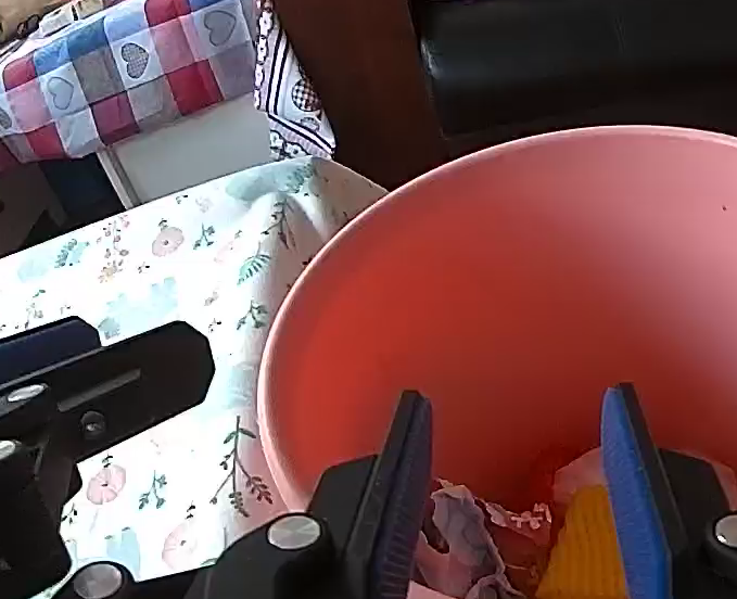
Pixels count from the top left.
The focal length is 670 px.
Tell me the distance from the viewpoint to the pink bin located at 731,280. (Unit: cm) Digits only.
26
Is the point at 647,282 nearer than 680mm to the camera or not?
Yes
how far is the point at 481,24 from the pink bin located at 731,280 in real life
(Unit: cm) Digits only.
70
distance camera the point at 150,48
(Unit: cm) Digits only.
92
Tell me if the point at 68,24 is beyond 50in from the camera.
No
